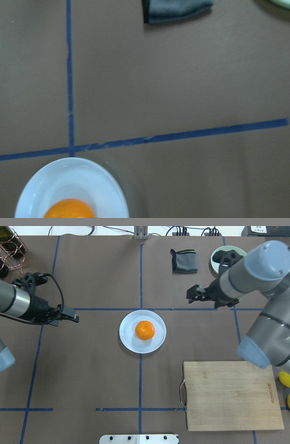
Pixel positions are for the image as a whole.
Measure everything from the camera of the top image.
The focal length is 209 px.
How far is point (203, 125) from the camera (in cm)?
31.5
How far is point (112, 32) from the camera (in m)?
0.379
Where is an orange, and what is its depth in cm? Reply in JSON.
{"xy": [69, 210], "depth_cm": 31.9}
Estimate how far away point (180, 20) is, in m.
0.353
